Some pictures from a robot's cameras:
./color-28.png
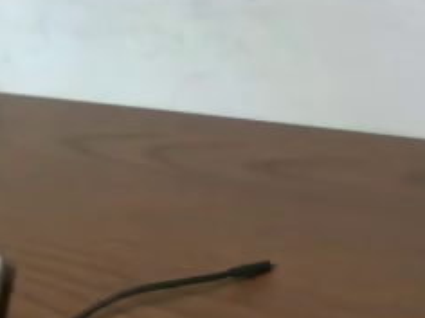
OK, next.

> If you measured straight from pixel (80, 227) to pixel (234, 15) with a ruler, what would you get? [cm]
That's roughly 26.6 cm.
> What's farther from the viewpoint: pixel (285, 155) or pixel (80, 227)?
Looks like pixel (285, 155).
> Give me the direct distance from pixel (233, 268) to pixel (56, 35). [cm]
The distance is about 38.2 cm.
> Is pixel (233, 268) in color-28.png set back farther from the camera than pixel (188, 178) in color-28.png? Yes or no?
no
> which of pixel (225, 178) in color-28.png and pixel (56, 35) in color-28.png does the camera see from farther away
That's pixel (56, 35) in color-28.png.
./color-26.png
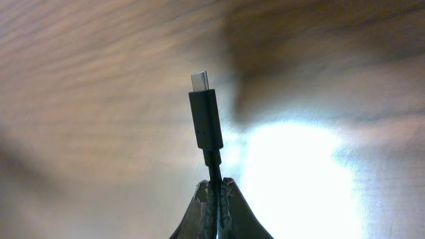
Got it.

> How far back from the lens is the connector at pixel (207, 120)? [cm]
Roughly 8.7 cm from the viewpoint.
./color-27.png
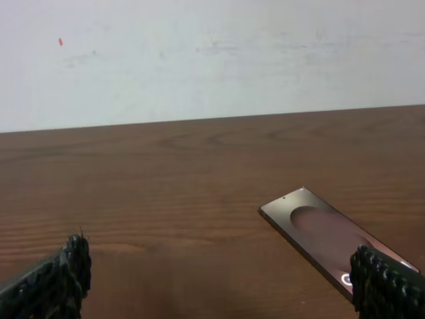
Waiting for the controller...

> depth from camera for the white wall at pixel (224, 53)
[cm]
I'd estimate 54.7 cm.
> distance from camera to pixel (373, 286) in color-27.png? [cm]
It's about 8.5 cm away.
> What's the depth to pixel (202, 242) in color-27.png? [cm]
That's 31.8 cm.
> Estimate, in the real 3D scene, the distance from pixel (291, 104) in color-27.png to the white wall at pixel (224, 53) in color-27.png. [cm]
About 18.2 cm, straight-line.
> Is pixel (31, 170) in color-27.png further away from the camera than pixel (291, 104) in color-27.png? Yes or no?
no
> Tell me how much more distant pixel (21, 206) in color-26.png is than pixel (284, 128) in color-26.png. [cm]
By about 13.8 cm.
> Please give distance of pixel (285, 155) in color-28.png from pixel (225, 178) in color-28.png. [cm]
Best guess: 7.1 cm.
